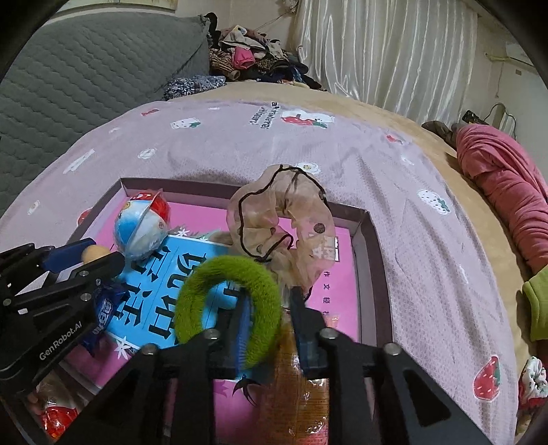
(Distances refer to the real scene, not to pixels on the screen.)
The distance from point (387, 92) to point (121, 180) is 2547 millimeters.
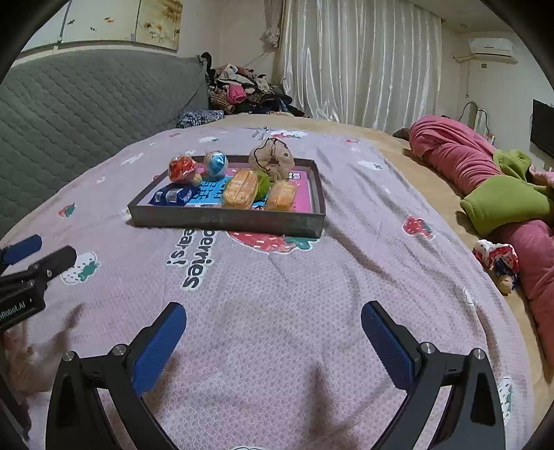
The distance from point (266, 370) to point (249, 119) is 1400 millimeters.
